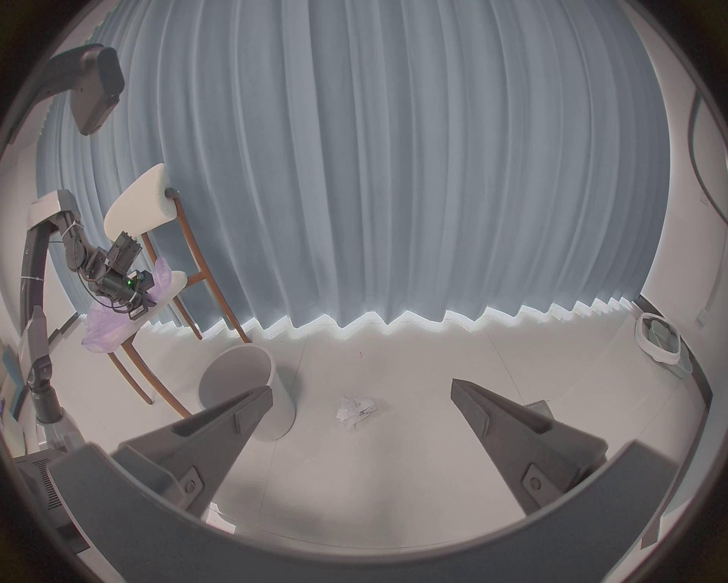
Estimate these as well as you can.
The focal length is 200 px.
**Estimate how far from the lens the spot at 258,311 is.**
roughly 83.5 centimeters

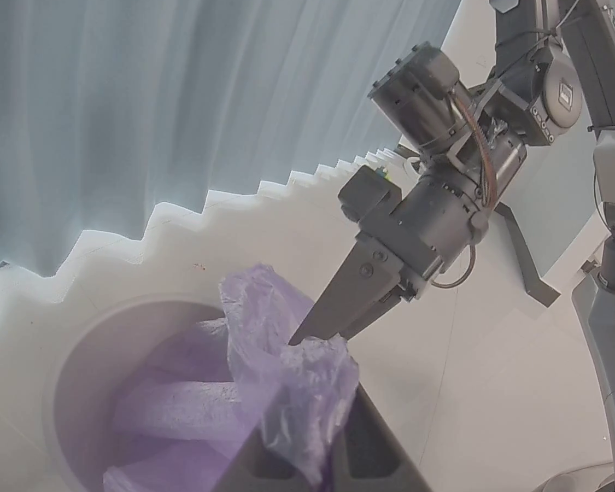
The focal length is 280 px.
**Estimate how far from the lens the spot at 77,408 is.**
roughly 21.2 centimeters

